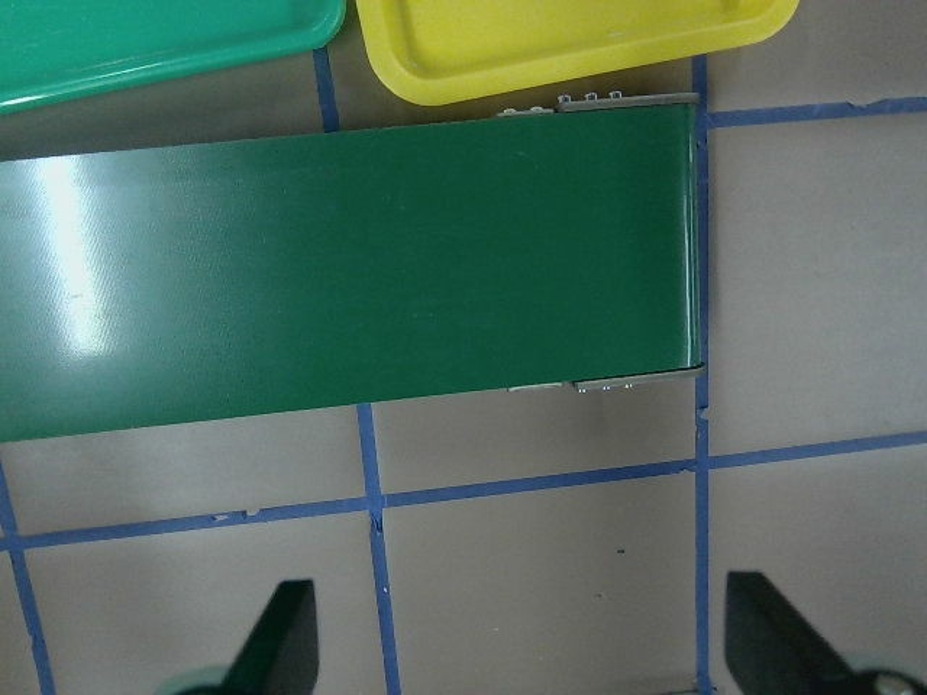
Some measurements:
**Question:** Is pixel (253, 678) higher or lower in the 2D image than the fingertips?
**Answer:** Lower.

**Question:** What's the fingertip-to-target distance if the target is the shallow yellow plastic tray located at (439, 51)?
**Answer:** Approximately 35.0 centimeters.

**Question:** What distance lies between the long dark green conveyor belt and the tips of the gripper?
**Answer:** Approximately 25.0 centimeters.

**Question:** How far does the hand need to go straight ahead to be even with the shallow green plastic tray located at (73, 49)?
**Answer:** Approximately 25.7 centimeters.

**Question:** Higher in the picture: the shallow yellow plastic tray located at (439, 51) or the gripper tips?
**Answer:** The shallow yellow plastic tray located at (439, 51).

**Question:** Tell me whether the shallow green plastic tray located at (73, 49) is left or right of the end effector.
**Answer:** Left.

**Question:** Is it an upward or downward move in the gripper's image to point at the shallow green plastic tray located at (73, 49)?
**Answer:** Up.

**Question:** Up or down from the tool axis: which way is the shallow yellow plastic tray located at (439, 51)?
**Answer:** Up.

